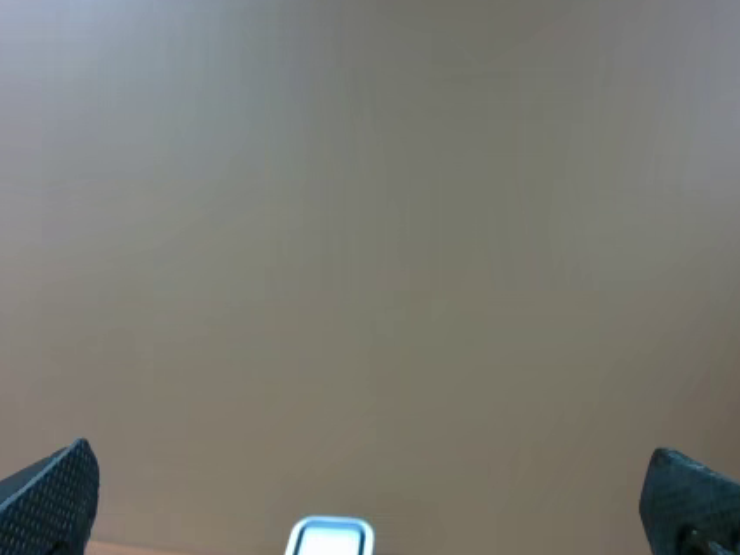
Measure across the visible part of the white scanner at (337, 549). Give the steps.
Actual size: about 9.1 cm
Endpoints: (286, 549), (373, 549)
Size in the image = 373 - 286 = 87 px
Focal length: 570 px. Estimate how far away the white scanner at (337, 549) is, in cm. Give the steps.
Distance = focal length * actual size / size in the image = 570 * 9.1 / 87 = 59.6 cm
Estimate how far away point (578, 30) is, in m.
0.574
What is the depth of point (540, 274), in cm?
59.9
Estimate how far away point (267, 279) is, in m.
0.671
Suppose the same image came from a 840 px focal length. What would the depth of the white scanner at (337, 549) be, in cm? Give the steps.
Distance = focal length * actual size / size in the image = 840 * 9.1 / 87 = 87.9 cm
